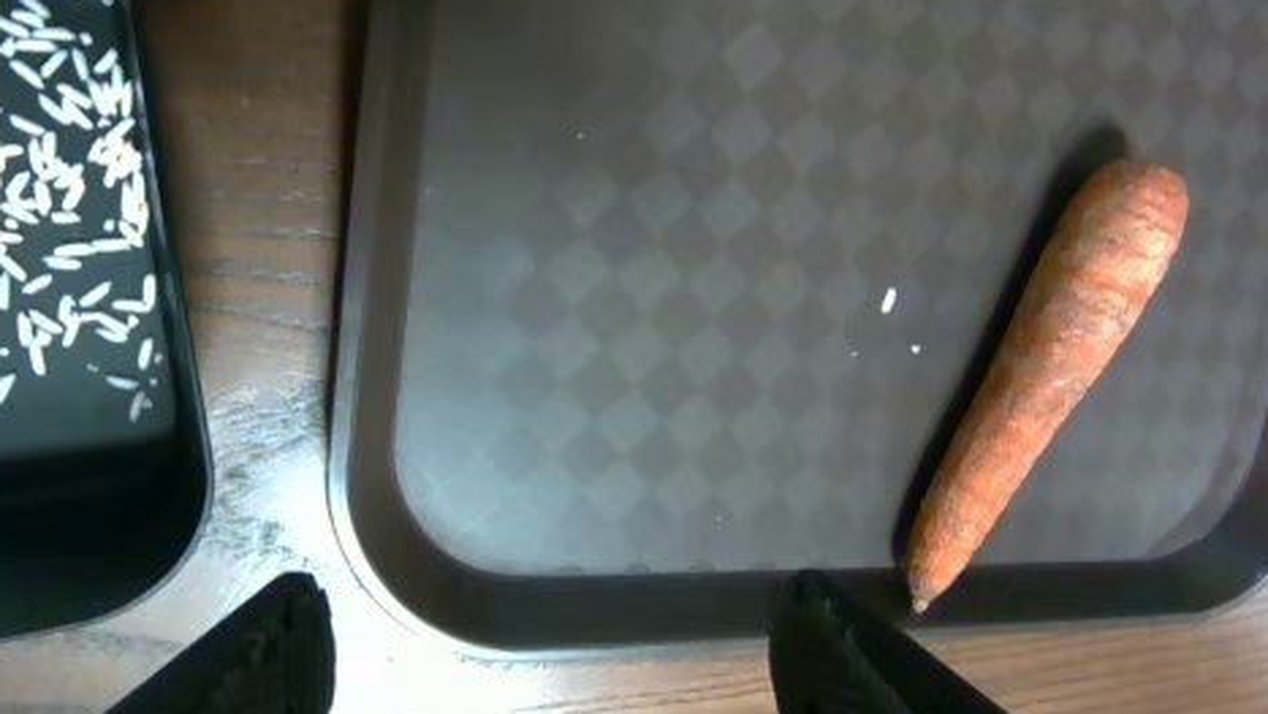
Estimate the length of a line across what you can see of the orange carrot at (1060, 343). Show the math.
True size ≈ 12.7 cm
Edges: (917, 608), (1156, 166)
Size in pixels = √((1156 − 917)² + (608 − 166)²) = 502 px
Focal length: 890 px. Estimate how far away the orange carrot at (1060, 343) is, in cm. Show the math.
Depth = focal length × true size / size in pixels = 890 × 12.7 / 502 = 22.5 cm
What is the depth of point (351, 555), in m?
0.191
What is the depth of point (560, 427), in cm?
20.9
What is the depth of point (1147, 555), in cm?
27.1
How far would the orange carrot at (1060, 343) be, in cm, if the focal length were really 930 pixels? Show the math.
Depth = focal length × true size / size in pixels = 930 × 12.7 / 502 = 23.5 cm
